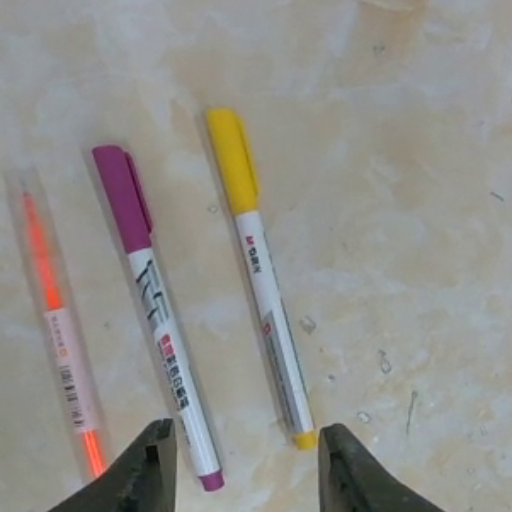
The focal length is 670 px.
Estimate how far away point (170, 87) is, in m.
0.266
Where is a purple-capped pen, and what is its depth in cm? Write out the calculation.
Position in the image: (114, 164)
Endpoints: (109, 146), (219, 488)
Apparent size = sqrt((219 - 109)^2 + (488 - 146)^2) = 359 px
Physical size ≈ 14.0 cm
Distance = focal length * physical size / apparent size = 670 * 14.0 / 359 = 26.1 cm
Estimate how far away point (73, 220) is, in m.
0.260
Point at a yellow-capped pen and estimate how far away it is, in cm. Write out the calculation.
Position in the image: (225, 125)
Endpoints: (221, 110), (308, 447)
Apparent size = sqrt((308 - 221)^2 + (447 - 110)^2) = 348 px
Physical size ≈ 14.0 cm
Distance = focal length * physical size / apparent size = 670 * 14.0 / 348 = 27.0 cm
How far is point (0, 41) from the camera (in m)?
0.252
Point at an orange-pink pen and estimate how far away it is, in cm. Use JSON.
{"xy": [70, 354], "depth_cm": 25.8}
